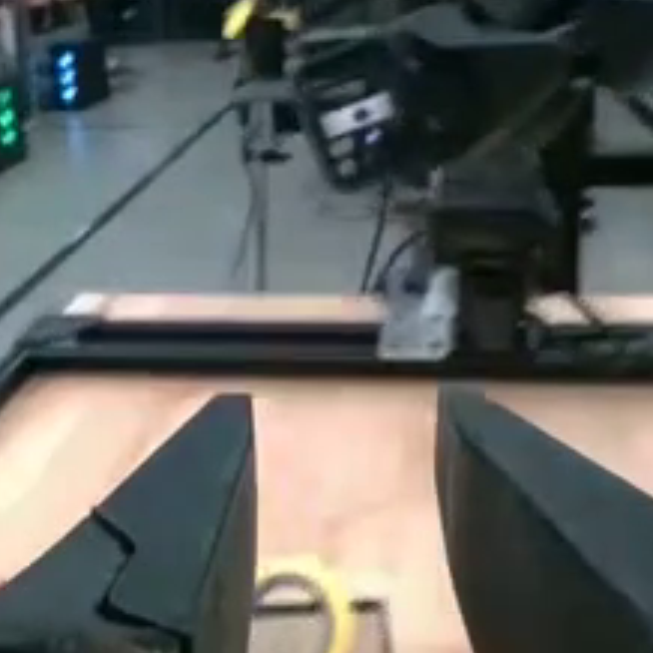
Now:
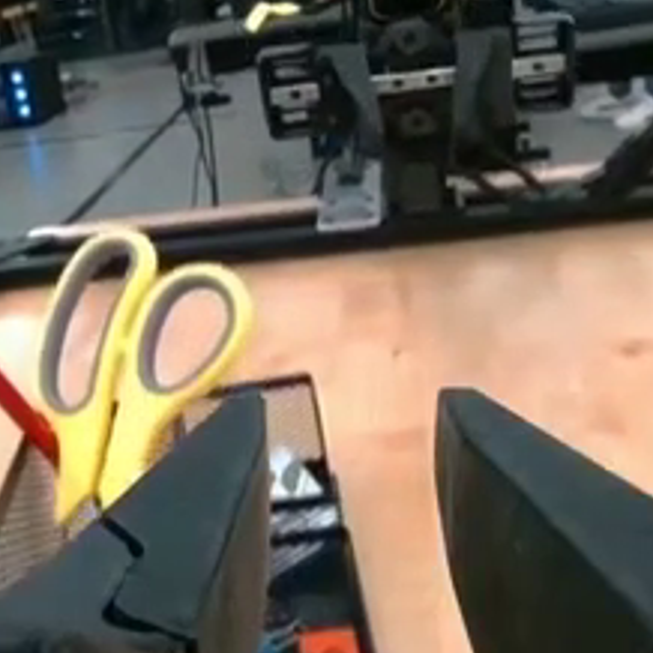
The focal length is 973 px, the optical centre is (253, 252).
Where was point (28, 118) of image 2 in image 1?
[72, 102]
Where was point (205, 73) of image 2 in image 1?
[267, 130]
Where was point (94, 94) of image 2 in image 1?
[140, 82]
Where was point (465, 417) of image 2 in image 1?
on the gripper
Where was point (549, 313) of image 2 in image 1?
hidden
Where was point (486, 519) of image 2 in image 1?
on the gripper
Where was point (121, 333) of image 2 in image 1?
hidden
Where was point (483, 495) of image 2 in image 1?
on the gripper
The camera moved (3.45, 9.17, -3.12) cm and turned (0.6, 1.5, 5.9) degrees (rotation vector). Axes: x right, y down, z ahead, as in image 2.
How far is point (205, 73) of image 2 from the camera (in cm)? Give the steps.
In image 1: (267, 130)
Lens distortion: small
Without the rotation = (267, 130) rotated by (-0.6, -1.5, -5.9) degrees = (229, 141)
Shift in y = 141 - 73 = 68 px
Pixels from centre = 141 - 252 = -111 px
Depth = (focal length × move down - pixels from centre × move ahead) / shift = (973 × 9.17 - (-111) × (-3.12)) / 68 = (8922.41 - 346.32) / 68 = 8576.09 / 68 = 126.1 cm
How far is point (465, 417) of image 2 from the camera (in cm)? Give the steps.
In image 1: it moves with the camera, so can't triangulate
Depth by eye ≈ 9.6 cm
